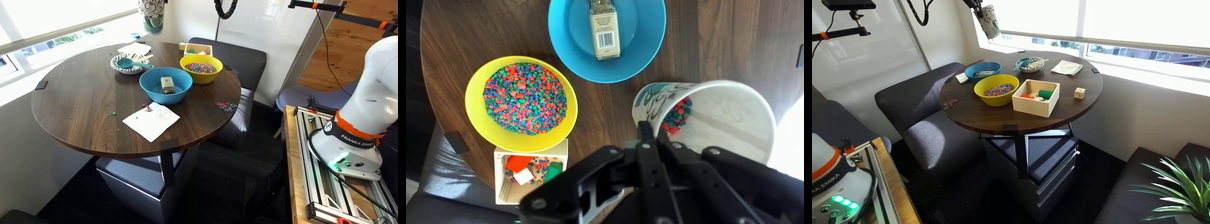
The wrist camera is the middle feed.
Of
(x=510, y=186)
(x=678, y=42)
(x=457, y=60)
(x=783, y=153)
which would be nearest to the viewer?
(x=457, y=60)

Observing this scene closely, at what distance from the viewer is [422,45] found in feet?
1.22

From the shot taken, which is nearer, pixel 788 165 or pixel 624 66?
pixel 624 66

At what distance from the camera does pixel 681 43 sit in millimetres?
438

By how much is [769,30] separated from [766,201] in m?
0.48

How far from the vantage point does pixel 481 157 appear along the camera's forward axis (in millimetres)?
485

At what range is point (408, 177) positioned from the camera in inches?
65.38

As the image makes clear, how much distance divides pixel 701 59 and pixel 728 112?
30.7 cm

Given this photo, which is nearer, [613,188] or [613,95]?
[613,188]

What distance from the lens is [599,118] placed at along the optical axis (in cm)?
48.3

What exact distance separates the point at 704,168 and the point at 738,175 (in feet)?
0.07

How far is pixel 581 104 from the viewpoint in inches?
18.20

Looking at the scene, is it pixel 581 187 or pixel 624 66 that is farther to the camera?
pixel 624 66

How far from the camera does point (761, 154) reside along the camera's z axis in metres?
0.17

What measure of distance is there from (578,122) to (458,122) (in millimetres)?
230

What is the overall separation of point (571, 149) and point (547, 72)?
19.0 centimetres

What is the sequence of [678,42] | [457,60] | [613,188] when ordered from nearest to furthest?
[613,188]
[457,60]
[678,42]

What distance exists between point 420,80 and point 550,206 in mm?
1718

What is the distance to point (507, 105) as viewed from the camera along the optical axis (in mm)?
388

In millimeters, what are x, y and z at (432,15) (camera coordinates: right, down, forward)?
(-272, -152, 356)

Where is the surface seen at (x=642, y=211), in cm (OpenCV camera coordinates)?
(1.2, 3.3, 7.6)

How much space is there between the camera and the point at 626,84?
0.46 metres

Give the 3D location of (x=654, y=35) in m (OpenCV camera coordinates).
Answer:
(0.078, -0.126, 0.370)
